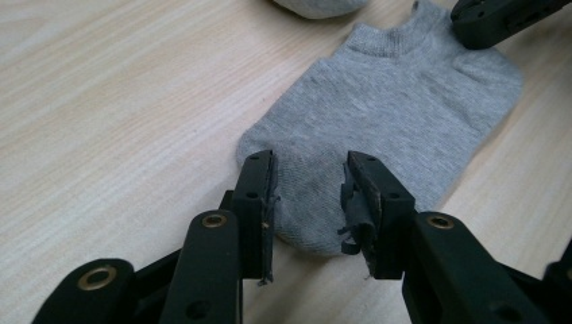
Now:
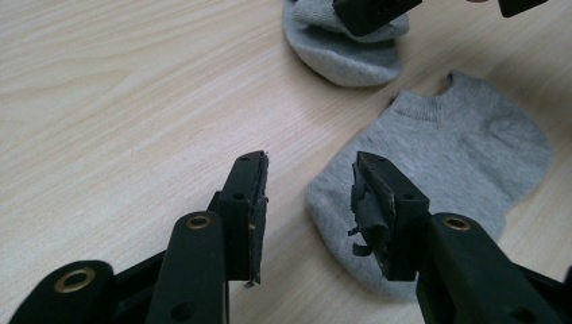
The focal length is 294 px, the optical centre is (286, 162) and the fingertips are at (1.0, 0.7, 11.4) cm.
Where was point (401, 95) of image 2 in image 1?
[356, 28]
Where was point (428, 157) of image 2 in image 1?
[381, 96]
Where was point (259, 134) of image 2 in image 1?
[199, 82]
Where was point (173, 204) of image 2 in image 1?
[99, 163]
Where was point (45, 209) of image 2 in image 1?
out of view
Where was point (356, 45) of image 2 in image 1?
out of view
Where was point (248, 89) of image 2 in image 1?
[188, 34]
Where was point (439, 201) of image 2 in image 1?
[390, 142]
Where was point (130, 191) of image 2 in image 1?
[48, 152]
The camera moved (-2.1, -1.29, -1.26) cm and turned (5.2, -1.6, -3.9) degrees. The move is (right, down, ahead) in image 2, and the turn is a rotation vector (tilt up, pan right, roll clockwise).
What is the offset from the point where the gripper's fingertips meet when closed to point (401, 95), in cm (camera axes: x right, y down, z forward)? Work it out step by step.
Match in image 1: (356, 28)
Lens distortion: small
With the camera's turn undone = (356, 28) rotated by (-5.2, 1.6, 3.9) degrees = (370, 63)
Parallax in y = 63 - 95 = -32 px
Pixels from centre = 63 - 162 = -99 px
Depth = (focal length * move down - pixels from centre * move ahead) / parallax = (294 * (-1.29) - (-99) * (-1.26)) / (-32) = (-379.26 - 124.74) / (-32) = -504 / (-32) = 15.8 cm
Right of the camera = (x - centre x) * depth / focal length = (401 - 286) * 15.8 / 294 = 6.2 cm
Down from the camera = (y - centre y) * depth / focal length = (95 - 162) * 15.8 / 294 = -3.6 cm
From the fingertips = (right, down, depth) - fingertips = (6.2, -3.6, 15.8) - (1.0, 0.7, 11.4) = (5.2, -4.3, 4.4) cm
If I closed now, would that point be between the fingertips? no
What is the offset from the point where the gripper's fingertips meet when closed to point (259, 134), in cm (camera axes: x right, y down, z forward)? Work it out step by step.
Match in image 1: (199, 82)
Lens distortion: small
With the camera's turn undone = (199, 82) rotated by (-5.2, 1.6, 3.9) degrees = (214, 105)
Parallax in x = 214 - 259 = -45 px
Pixels from centre = 214 - 286 = -72 px
Depth = (focal length * move right - pixels from centre * move ahead) / parallax = (294 * (-2.1) - (-72) * (-1.26)) / (-45) = (-617.4 - 90.72) / (-45) = -708.12 / (-45) = 15.7 cm
Right of the camera = (x - centre x) * depth / focal length = (259 - 286) * 15.7 / 294 = -1.4 cm
Down from the camera = (y - centre y) * depth / focal length = (134 - 162) * 15.7 / 294 = -1.5 cm
From the fingertips = (right, down, depth) - fingertips = (-1.4, -1.5, 15.7) - (1.0, 0.7, 11.4) = (-2.4, -2.2, 4.3) cm
If I closed now, would that point be between the fingertips? no
